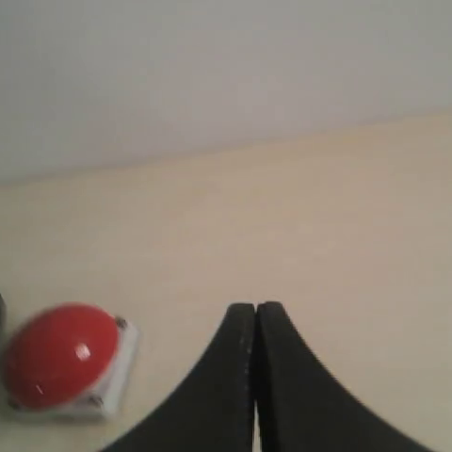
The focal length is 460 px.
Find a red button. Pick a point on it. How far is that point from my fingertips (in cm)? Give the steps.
Where the fingertips would meet: at (256, 338), depth: about 12.0 cm
Red button: at (60, 353), depth: about 34.9 cm
Forward = object depth - fingertip depth = 34.9 - 12.0 = 22.9 cm
Right of the fingertips: about -14.3 cm
Down from the fingertips: about 7.5 cm
Distance = sqrt(forward^2 + right^2 + down^2) = sqrt(22.9^2 + (-14.3)^2 + 7.5^2) = 28.0 cm
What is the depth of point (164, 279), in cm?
46.2
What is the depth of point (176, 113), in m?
0.55
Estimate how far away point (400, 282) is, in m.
0.41
